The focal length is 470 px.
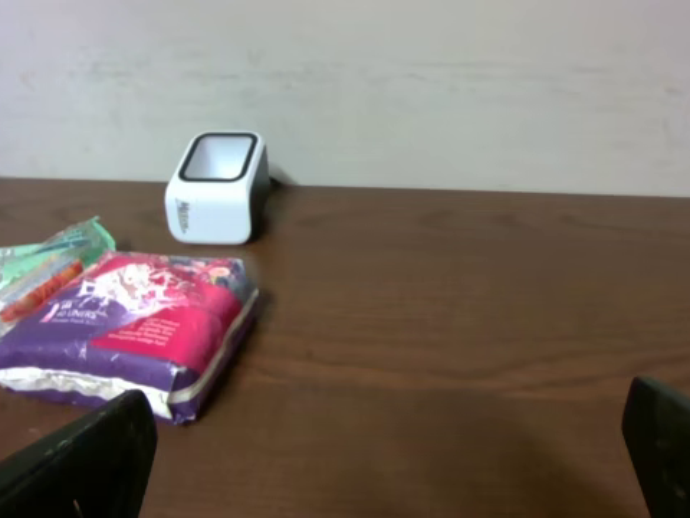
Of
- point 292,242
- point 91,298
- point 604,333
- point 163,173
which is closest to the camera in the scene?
point 91,298

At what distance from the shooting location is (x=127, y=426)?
8.7cm

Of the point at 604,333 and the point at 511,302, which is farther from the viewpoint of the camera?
the point at 511,302

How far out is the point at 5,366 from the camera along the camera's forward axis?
0.306 metres

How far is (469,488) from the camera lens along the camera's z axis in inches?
9.93

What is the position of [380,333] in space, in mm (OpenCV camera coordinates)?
(28, 58, 367)

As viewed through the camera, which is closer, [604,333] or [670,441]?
[670,441]

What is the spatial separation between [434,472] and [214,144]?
0.405 m

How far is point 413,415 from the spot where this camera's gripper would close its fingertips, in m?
0.217

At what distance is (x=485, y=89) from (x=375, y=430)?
410 mm

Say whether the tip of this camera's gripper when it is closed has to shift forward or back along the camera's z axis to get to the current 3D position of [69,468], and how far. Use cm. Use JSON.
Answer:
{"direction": "back", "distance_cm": 2.2}

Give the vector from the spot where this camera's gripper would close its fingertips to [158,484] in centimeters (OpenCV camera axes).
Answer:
(-11.1, 9.2, 17.4)

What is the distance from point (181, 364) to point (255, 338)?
0.094 m

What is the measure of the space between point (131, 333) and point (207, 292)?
0.054 meters

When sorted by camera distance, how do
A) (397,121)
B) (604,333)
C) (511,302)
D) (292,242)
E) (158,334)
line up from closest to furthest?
(158,334)
(604,333)
(511,302)
(292,242)
(397,121)

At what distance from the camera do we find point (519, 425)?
28.4 cm

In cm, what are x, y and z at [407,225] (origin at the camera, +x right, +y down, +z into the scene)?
(7.1, -3.8, 52.1)

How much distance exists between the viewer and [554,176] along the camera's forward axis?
0.567 metres

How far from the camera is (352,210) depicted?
55.6cm

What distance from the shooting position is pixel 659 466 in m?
0.080

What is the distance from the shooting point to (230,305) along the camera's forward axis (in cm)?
33.4

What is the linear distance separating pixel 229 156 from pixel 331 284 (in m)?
0.190

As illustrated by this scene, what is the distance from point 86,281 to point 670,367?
41.7 centimetres

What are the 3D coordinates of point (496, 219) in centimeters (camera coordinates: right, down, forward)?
(17.4, -4.5, 52.2)

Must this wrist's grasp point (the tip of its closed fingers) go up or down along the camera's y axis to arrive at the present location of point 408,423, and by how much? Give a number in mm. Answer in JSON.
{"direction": "down", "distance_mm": 70}

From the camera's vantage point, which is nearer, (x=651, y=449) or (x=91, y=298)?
(x=651, y=449)

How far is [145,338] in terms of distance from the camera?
29.2 centimetres
